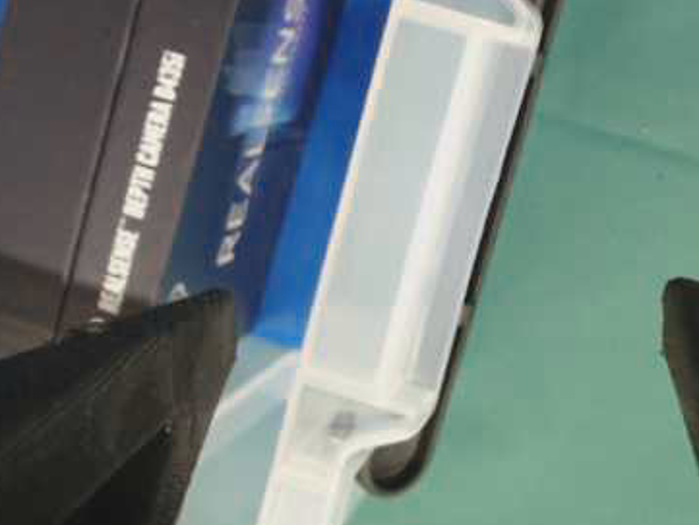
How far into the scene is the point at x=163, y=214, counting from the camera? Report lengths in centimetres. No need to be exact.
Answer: about 28 cm
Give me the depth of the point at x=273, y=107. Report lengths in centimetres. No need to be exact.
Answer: about 33 cm
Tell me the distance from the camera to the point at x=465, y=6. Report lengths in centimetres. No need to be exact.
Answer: about 22 cm
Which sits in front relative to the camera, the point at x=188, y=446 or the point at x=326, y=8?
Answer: the point at x=188, y=446
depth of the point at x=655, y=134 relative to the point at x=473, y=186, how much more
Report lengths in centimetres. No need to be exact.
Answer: about 14 cm
